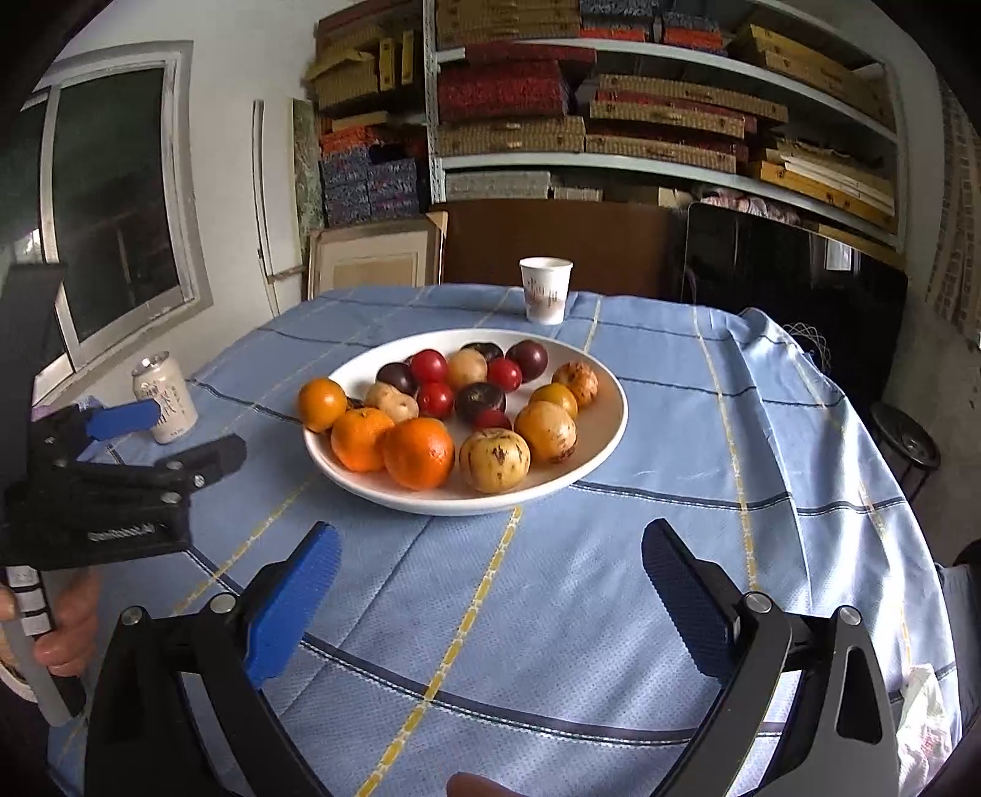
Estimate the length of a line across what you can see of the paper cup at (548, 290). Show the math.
Physical size ~ 6.1 cm
Edge pixels: (523, 290), (568, 290)
Size in pixels = 568 - 523 = 45 px
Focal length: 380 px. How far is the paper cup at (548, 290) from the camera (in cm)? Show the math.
Distance from the camera = focal length * physical size / size in pixels = 380 * 6.1 / 45 = 51.5 cm
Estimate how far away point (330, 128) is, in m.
1.253
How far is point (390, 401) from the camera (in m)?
0.278
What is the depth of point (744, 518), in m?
0.216
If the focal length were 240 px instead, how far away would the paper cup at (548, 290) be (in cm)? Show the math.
Distance from the camera = focal length * physical size / size in pixels = 240 * 6.1 / 45 = 32.5 cm
